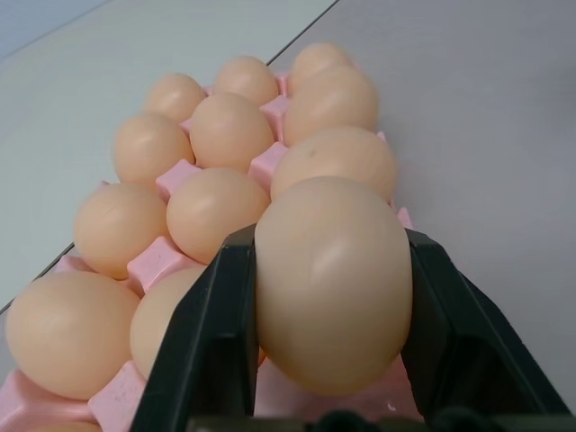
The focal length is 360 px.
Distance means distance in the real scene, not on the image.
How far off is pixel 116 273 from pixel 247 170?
0.07m

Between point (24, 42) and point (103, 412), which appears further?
point (24, 42)

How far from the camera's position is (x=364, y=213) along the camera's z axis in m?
0.07

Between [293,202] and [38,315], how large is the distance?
9.0 centimetres

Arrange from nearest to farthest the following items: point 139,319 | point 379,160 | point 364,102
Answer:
1. point 139,319
2. point 379,160
3. point 364,102

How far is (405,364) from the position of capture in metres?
0.08

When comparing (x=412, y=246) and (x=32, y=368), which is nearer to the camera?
(x=412, y=246)

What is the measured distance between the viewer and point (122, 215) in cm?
13.2

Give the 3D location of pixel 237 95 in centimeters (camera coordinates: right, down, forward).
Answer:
(-2.5, -5.9, 17.0)

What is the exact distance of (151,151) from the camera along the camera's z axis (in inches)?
6.53

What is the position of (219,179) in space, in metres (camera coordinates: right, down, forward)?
(-0.025, -0.014, 0.128)

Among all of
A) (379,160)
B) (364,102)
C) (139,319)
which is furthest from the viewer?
(364,102)

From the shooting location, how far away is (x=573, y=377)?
0.342 ft

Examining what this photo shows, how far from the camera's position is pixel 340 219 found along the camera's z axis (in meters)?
0.07

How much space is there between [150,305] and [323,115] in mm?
100

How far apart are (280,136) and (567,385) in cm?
14.0

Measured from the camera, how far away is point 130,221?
5.18 inches

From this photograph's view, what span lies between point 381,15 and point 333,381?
0.33m

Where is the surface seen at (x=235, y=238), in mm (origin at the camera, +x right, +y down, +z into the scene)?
(-13, 5, 90)

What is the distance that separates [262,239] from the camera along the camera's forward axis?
7.8cm

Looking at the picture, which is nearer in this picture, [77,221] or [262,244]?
[262,244]

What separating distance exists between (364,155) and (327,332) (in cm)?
6.9

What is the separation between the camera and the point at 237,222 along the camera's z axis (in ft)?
0.40
